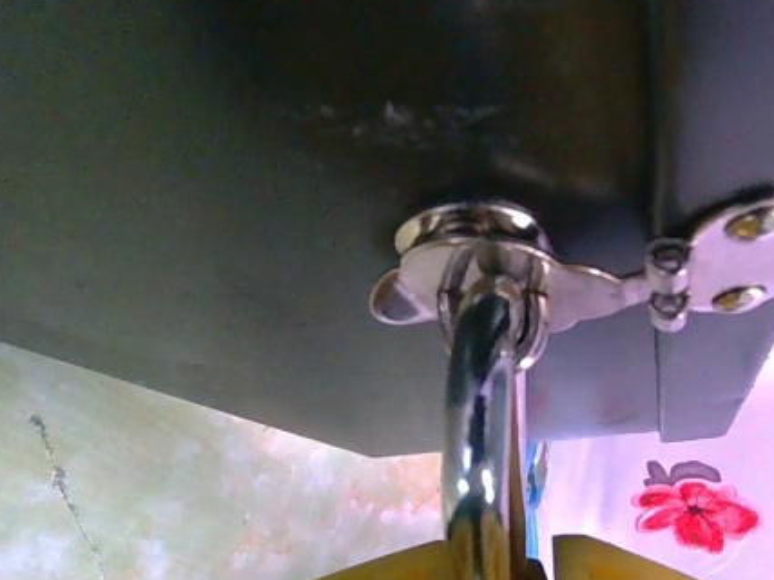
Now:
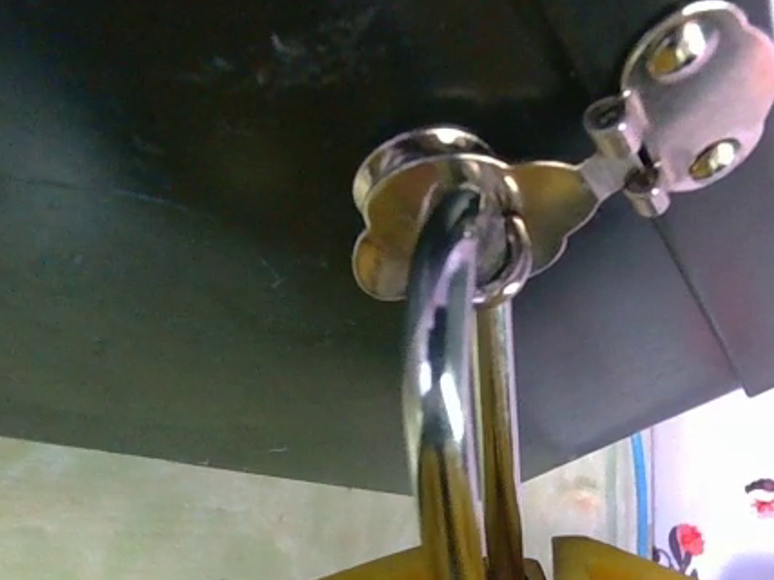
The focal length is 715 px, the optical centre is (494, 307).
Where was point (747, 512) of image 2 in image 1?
out of view
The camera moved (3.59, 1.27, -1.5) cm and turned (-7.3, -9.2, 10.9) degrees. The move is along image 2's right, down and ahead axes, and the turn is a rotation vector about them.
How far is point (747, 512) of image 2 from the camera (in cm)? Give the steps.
Same point in image 1: out of view, so can't triangulate
Depth ≈ 67.2 cm
